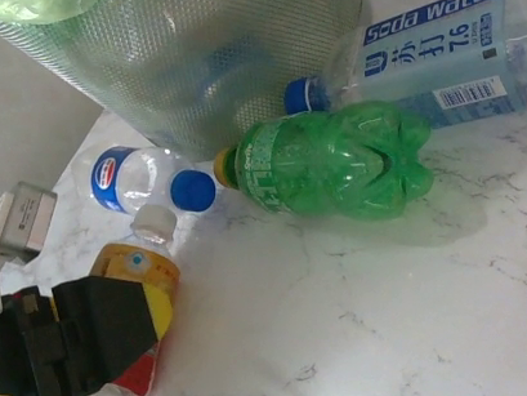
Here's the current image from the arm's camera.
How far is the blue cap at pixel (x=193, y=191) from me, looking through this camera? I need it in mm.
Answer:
Roughly 364 millimetres.
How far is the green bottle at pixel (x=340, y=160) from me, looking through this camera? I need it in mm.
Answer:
Roughly 249 millimetres.
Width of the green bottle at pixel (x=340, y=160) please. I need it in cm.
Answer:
That'd be about 5.3 centimetres.
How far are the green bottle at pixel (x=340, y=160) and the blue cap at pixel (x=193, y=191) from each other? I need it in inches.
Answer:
Close to 5.7 inches.
